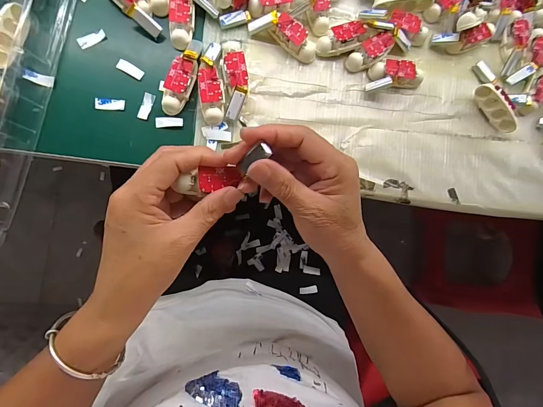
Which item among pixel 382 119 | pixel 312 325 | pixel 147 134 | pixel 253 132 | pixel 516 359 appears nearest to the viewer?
pixel 253 132

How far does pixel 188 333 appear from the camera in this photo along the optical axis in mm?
363

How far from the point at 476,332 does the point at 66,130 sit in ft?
5.577

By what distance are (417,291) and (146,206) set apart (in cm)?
115.6

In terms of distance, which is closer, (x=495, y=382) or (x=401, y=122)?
(x=401, y=122)

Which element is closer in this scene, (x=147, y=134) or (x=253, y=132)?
(x=253, y=132)

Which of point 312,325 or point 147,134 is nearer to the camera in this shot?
point 147,134

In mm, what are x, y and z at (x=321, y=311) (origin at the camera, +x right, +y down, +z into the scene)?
(73, 157, 462)

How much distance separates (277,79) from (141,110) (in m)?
0.147

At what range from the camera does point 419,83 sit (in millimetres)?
367

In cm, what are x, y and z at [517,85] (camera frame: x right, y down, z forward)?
(31.4, -15.0, 40.5)

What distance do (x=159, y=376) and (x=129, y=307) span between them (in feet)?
0.488

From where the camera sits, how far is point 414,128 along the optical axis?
37.2 cm

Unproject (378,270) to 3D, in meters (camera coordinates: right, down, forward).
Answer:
(0.093, 0.058, 0.275)

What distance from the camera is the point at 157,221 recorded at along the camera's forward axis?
0.223m

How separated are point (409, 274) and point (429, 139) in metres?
0.908

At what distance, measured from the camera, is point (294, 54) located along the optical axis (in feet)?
1.150

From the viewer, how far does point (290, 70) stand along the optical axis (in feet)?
1.155

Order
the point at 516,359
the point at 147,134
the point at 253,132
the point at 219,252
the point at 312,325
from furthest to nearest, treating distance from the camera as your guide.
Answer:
the point at 516,359
the point at 219,252
the point at 312,325
the point at 147,134
the point at 253,132

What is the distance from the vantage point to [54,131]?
1.011ft

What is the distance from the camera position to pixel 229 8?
336mm

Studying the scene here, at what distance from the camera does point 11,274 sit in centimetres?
98.1

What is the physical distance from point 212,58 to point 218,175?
143mm
